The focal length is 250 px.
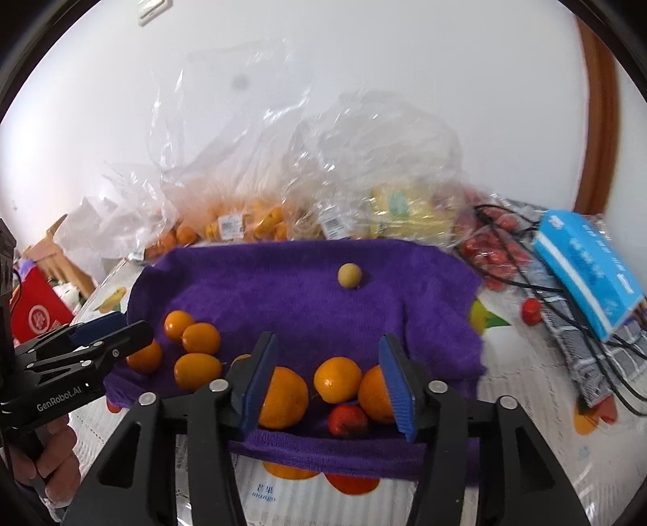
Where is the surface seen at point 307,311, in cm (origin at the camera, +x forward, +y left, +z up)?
(23.8, 2.1, -3.6)

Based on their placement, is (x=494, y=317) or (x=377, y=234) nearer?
(x=494, y=317)

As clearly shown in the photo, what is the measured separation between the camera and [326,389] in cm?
15.2

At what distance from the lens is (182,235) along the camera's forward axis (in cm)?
37.6

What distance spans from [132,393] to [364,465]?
18.6 centimetres

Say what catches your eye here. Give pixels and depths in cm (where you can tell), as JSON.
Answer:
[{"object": "small red fruit", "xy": [348, 419], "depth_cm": 13.4}, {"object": "small pale round fruit", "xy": [349, 275], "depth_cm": 24.7}, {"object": "purple towel", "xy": [283, 291], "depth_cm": 26.3}, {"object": "blue box", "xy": [586, 263]}]

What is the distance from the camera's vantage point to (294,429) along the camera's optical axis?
14.8 centimetres

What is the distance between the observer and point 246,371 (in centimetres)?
8.3

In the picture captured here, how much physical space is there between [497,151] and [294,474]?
0.49 meters

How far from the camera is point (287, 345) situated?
0.21 meters

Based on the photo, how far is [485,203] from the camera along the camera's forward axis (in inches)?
11.37

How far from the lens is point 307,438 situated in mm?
117

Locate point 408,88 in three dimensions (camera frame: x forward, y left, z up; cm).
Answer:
(27.8, -11.7, 27.3)

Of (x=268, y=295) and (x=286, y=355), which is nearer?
(x=286, y=355)

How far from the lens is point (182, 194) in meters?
0.26

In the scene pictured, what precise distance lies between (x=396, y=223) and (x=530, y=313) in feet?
0.55

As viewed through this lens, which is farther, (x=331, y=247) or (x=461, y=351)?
(x=331, y=247)

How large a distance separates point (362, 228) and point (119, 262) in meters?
0.50
